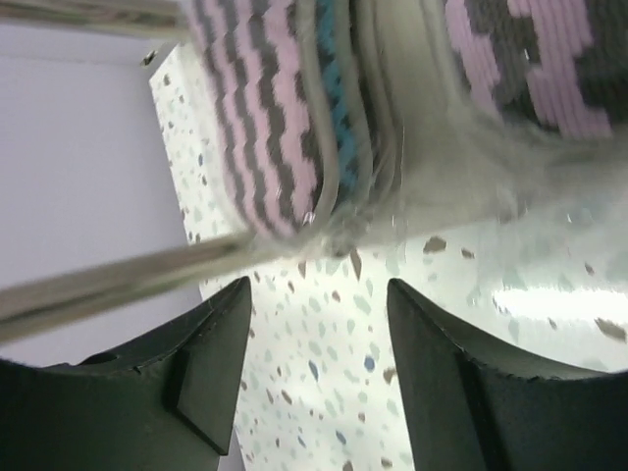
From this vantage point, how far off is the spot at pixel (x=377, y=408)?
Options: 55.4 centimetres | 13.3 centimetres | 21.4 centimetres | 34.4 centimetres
34.4 centimetres
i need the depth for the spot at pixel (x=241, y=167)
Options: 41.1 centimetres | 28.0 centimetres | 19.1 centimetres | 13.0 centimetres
19.1 centimetres
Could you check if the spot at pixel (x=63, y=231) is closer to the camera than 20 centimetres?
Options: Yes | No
No
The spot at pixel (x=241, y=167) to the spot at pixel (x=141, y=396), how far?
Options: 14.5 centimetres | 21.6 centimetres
14.5 centimetres
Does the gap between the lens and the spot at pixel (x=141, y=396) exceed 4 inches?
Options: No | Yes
No
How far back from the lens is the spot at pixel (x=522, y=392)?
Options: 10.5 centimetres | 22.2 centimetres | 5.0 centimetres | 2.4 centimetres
5.0 centimetres
